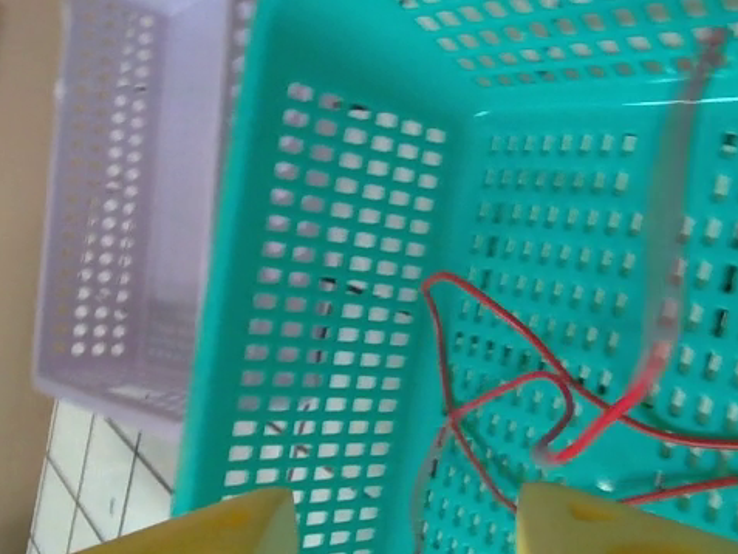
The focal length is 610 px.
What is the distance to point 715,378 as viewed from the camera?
19.9 cm

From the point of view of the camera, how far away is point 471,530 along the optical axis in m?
0.264

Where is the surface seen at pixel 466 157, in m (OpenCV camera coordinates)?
(0.045, -0.055, 0.279)

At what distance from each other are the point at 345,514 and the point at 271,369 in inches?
3.32

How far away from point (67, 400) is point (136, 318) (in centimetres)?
10.4

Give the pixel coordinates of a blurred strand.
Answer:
[666,223]

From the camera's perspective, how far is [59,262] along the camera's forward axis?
19.01 inches

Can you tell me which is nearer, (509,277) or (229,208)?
(229,208)

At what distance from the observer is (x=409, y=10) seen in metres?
0.229

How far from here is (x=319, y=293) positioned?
0.847 ft

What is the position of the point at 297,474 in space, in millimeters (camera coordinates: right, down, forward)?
(-32, 88, 272)

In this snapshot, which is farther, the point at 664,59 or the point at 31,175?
the point at 31,175

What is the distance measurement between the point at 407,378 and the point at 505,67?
14.2cm

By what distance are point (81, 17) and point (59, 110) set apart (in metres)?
0.077

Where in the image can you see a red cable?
(517, 362)

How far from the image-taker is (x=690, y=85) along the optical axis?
20.9 cm

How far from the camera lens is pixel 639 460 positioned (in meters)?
0.214

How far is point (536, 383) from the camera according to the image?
0.248 meters

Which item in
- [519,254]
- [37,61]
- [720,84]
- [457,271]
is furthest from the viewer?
[37,61]
